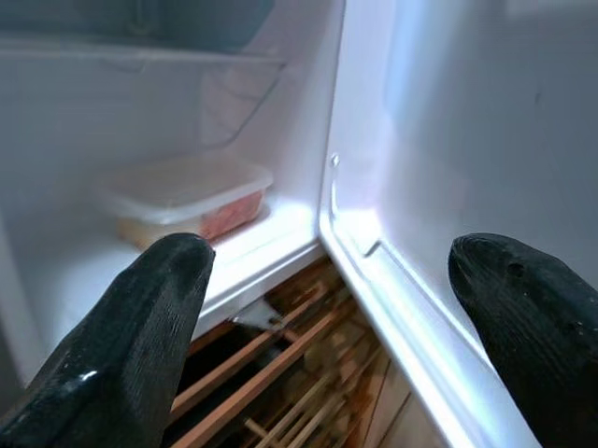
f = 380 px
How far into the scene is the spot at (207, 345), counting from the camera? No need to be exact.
I'd say 35 centimeters.
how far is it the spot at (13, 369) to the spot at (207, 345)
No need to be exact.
17 centimeters or so.
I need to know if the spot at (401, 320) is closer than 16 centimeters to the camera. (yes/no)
No.
